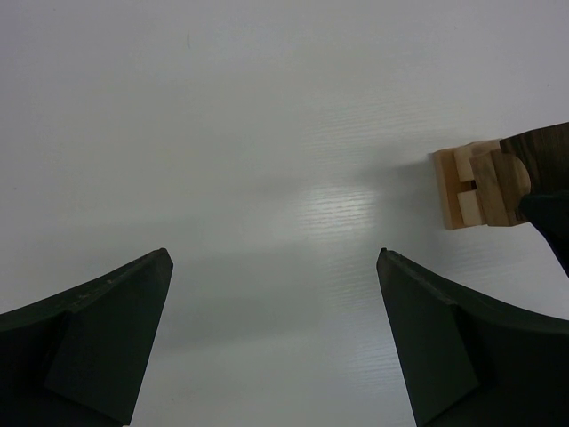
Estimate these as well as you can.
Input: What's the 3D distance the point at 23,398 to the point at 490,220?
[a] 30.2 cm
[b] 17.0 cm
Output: [a] 30.2 cm
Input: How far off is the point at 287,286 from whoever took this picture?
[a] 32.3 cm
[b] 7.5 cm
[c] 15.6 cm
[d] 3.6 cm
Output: [a] 32.3 cm
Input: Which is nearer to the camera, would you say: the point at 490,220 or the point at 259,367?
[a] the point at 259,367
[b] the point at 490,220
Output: [b] the point at 490,220
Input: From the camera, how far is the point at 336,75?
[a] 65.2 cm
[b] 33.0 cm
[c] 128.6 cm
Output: [b] 33.0 cm
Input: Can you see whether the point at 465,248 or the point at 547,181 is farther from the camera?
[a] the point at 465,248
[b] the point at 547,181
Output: [a] the point at 465,248
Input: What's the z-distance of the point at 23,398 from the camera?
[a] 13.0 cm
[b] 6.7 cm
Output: [b] 6.7 cm
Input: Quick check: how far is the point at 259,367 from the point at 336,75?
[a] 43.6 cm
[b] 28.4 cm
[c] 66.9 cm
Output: [b] 28.4 cm
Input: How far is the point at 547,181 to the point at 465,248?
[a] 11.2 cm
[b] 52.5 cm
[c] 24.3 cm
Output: [a] 11.2 cm
